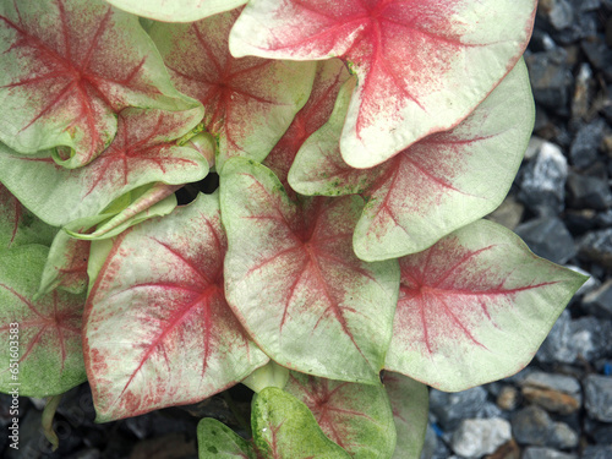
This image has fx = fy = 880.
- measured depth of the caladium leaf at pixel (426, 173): 49.2 cm
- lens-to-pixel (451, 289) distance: 53.0 cm
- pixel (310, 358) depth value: 48.8 cm
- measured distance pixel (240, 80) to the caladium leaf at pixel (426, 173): 11.7 cm
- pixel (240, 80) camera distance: 50.0 cm
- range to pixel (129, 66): 47.3 cm
